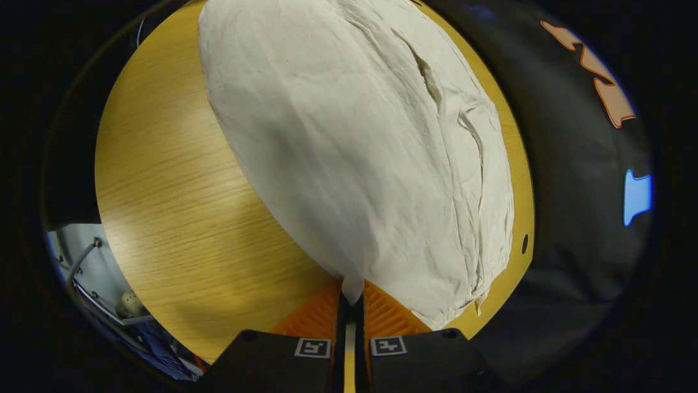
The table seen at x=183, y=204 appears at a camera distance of 0.089 meters.
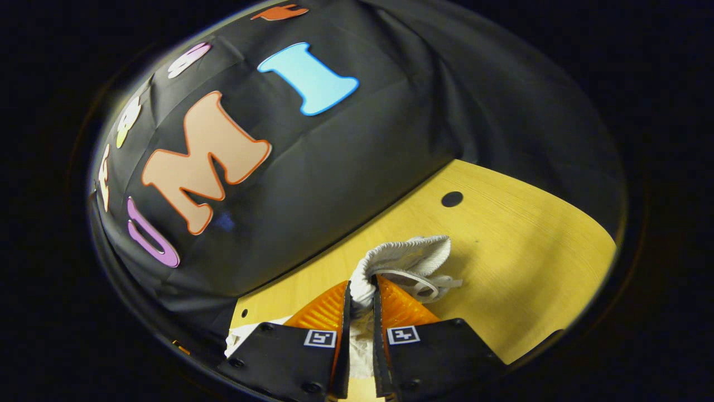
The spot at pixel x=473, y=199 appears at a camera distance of 0.378 meters.
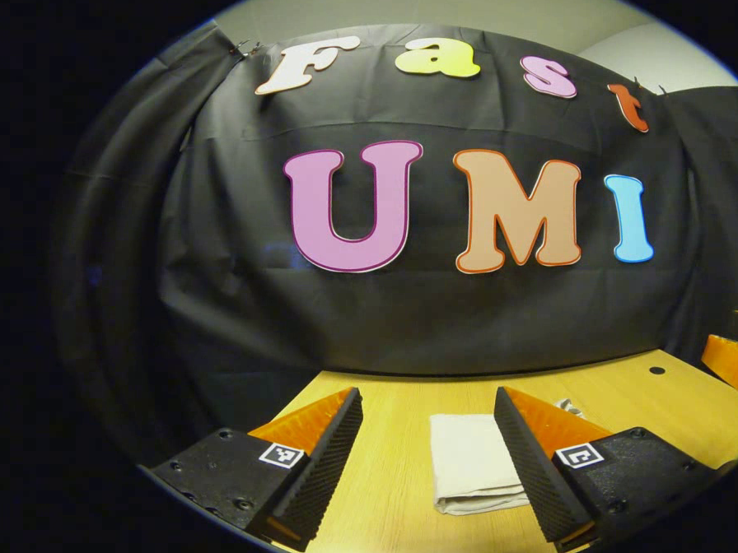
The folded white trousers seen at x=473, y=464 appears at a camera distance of 0.287 meters.
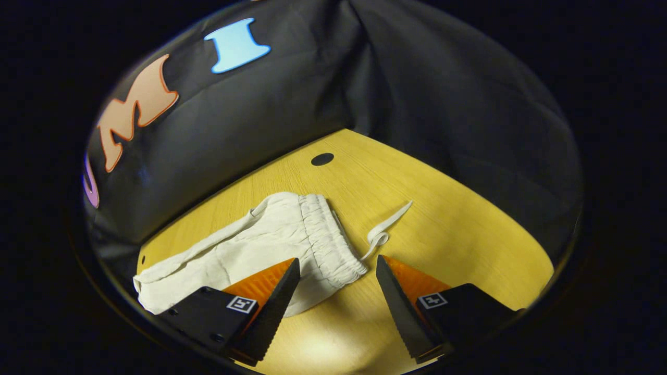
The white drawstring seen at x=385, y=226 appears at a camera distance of 0.196 meters.
